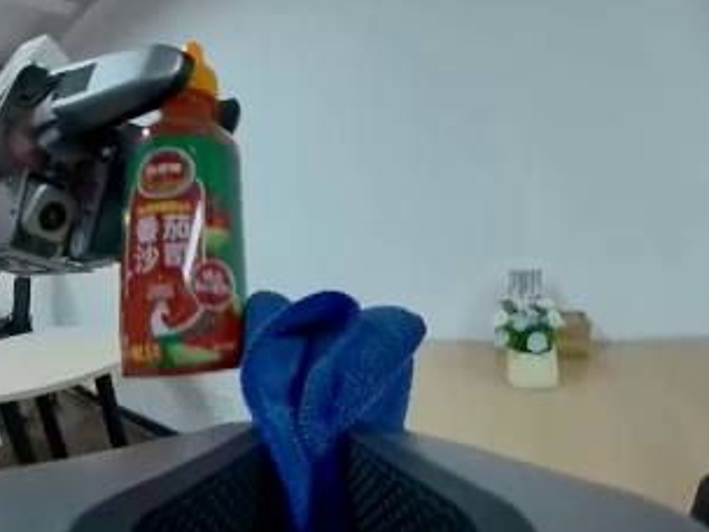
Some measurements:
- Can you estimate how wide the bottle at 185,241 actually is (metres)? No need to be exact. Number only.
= 0.05
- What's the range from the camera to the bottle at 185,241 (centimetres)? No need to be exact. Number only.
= 13
